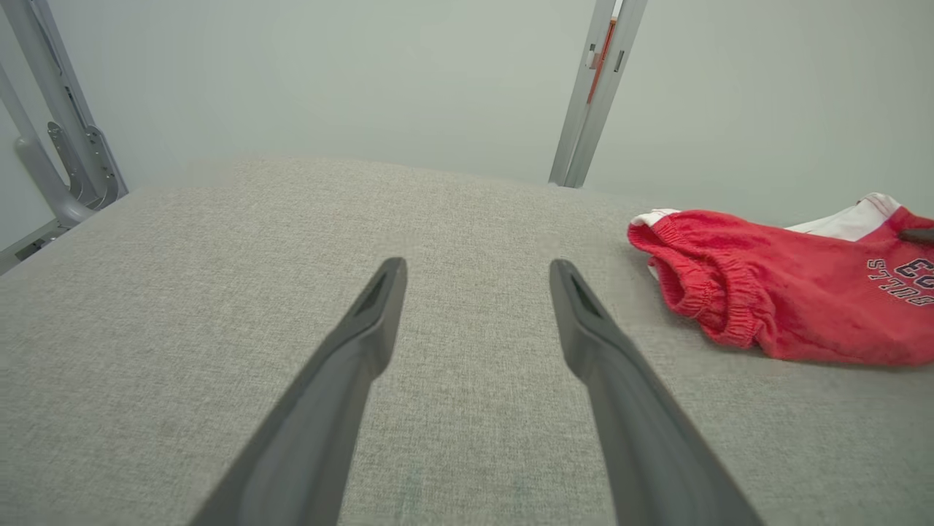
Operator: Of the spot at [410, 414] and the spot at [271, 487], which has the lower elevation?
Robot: the spot at [410, 414]
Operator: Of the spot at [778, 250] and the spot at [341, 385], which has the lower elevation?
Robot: the spot at [778, 250]
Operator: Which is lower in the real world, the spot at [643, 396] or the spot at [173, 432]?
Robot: the spot at [173, 432]
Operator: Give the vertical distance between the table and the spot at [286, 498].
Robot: approx. 4.7 inches
